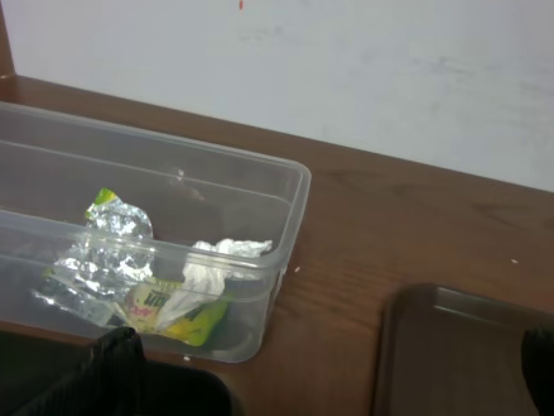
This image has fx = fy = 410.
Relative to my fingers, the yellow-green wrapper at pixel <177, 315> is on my left.
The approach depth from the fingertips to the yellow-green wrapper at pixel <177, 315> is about 13.3 cm.
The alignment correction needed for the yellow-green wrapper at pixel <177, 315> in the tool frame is 9.8 cm left and 10.8 cm down.
